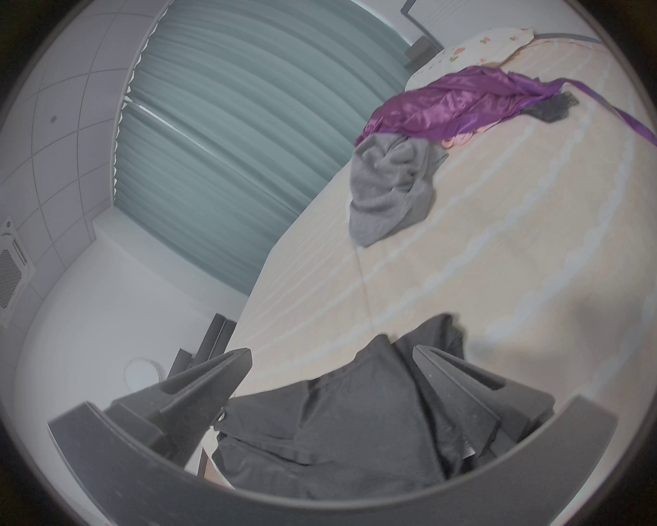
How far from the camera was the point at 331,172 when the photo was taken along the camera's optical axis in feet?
4.476

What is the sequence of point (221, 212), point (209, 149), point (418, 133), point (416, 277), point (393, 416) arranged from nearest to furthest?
point (393, 416) < point (416, 277) < point (418, 133) < point (209, 149) < point (221, 212)

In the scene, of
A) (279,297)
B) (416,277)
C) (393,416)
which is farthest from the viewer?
(279,297)

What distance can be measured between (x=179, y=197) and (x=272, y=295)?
1846mm

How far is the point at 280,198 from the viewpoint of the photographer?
1.531m

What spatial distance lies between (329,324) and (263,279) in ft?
2.691

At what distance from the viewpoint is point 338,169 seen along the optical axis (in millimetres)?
1347

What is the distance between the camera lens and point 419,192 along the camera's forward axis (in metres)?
0.215

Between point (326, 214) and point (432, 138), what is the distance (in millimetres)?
444

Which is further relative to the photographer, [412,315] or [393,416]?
[412,315]

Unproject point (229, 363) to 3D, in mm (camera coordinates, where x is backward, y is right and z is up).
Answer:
(-68, -45, -46)

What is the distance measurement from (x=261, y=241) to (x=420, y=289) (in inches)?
75.03

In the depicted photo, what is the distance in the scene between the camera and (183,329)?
1.759 meters

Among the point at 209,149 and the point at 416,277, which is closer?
the point at 416,277

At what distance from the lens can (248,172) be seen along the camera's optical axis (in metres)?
1.373

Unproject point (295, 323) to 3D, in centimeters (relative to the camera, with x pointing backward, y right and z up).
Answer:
(-36.5, -6.8, -13.0)

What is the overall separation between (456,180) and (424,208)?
7.0 centimetres

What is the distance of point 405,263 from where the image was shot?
216 millimetres

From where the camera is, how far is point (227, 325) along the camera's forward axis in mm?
2130

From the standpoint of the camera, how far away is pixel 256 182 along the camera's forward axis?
4.698 feet

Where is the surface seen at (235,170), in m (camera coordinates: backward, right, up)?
(-1.354, -0.820, 0.815)

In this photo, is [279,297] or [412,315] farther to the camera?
[279,297]

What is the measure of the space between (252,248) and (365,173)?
75.86 inches
